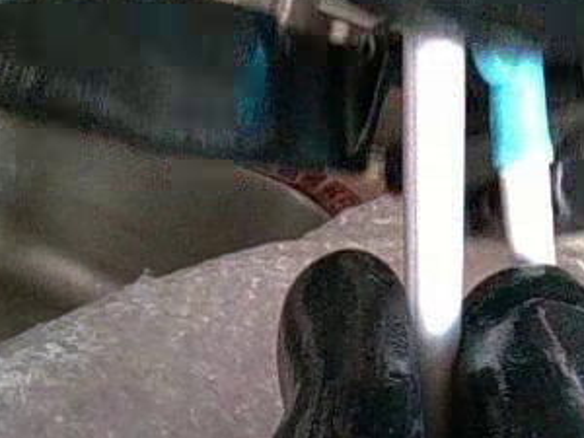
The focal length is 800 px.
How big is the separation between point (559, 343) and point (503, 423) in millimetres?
19

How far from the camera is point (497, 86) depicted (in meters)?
0.108

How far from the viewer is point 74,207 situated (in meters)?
0.585

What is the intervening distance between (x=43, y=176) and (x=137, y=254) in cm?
8.8

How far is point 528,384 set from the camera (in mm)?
71

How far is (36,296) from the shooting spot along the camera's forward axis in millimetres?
572

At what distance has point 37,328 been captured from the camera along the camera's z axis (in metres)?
0.209

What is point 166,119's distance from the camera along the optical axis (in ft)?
0.488

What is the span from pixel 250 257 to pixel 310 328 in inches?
7.94

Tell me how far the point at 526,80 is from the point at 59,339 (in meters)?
0.144

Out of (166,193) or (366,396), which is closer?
(366,396)

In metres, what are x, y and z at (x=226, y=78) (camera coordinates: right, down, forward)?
(-0.012, -0.027, 0.155)

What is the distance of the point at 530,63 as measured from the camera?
10.6 cm

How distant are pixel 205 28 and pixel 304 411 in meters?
0.099

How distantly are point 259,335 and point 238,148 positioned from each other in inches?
3.89

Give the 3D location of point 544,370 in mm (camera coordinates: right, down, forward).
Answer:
(24, 15, 73)

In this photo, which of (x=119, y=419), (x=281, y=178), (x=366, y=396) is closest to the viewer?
(x=366, y=396)

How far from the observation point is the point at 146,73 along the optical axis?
0.483 feet

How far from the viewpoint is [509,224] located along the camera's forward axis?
0.109m

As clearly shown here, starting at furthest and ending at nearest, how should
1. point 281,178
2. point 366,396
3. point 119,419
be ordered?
point 281,178 → point 119,419 → point 366,396

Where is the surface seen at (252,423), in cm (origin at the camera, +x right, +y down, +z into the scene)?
(-1.0, 5.3, 20.2)
